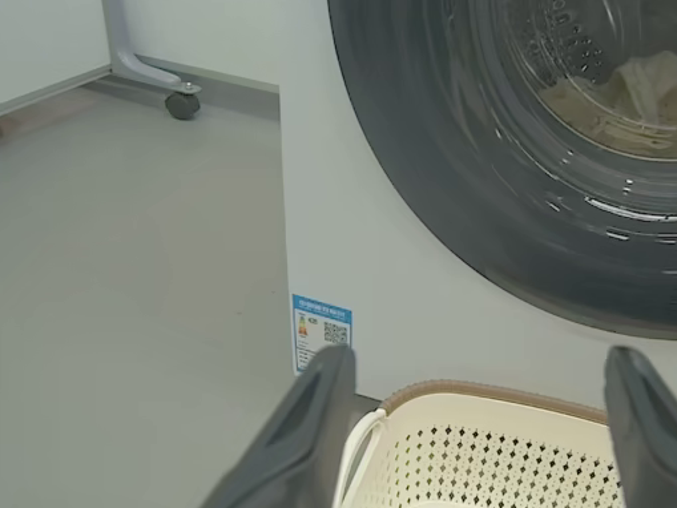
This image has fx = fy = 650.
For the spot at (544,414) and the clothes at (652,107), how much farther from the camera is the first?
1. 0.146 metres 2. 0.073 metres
2.
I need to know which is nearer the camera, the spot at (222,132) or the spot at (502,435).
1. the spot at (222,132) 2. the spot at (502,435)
2.
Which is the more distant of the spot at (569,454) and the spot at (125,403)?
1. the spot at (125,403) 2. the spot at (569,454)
1.
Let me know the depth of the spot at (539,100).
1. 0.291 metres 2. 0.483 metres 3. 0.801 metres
2.
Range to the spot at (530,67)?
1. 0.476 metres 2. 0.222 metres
1.
